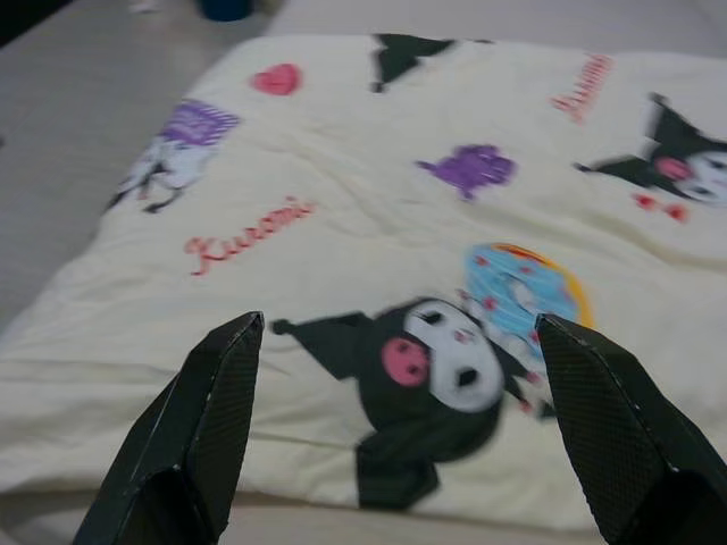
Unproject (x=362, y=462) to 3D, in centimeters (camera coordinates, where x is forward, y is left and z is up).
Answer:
(36.7, 0.1, -15.1)

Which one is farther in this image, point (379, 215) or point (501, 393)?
point (379, 215)

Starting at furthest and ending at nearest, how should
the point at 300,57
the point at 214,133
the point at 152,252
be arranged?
the point at 300,57
the point at 214,133
the point at 152,252

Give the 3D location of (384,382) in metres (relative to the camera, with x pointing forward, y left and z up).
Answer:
(0.387, -0.017, -0.092)

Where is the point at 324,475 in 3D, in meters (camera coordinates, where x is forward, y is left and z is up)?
(0.362, 0.032, -0.159)

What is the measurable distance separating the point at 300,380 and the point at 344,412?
44 mm

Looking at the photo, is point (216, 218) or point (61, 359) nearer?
point (61, 359)

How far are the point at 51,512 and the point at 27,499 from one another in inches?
0.86

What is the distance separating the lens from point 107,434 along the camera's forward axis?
14.03 inches

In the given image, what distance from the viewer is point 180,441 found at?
0.223 ft

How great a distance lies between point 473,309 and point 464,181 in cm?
17.8

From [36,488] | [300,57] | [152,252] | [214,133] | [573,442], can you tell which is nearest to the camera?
[573,442]

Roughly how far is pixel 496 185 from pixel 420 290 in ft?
0.601

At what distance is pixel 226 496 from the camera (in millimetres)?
82

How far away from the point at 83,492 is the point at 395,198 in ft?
1.285

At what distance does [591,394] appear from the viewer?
88 millimetres

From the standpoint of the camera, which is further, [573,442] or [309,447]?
[309,447]

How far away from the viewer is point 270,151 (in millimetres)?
549

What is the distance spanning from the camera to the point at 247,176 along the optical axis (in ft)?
1.714

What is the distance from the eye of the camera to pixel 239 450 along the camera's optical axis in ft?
0.295

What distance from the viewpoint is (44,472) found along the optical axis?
1.133 ft

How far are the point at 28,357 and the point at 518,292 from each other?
17.16 inches

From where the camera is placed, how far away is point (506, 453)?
1.240 ft
